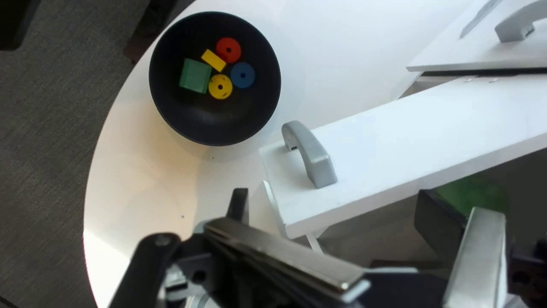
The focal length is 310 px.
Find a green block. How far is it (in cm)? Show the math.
Position in the image: (196, 69)
Endpoints: (192, 89), (199, 61)
Apparent span = √((199 - 192)² + (89 - 61)²) = 29 px
Real span ≈ 4.0 cm
Depth = focal length · real span / apparent span = 310 · 4.0 / 29 = 42.8 cm
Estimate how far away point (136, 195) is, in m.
0.51
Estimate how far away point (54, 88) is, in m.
1.10
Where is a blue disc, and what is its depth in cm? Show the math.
Position in the image: (242, 73)
Endpoints: (242, 62), (242, 88)
Apparent span = 88 - 62 = 26 px
Real span ≈ 3.6 cm
Depth = focal length · real span / apparent span = 310 · 3.6 / 26 = 42.9 cm
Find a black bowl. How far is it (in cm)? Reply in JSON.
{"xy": [217, 122], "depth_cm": 46.3}
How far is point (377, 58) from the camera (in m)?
0.50
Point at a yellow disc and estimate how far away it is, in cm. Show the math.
Position in the image: (221, 87)
Endpoints: (217, 74), (223, 99)
Apparent span = √((223 - 217)² + (99 - 74)²) = 26 px
Real span ≈ 3.6 cm
Depth = focal length · real span / apparent span = 310 · 3.6 / 26 = 42.9 cm
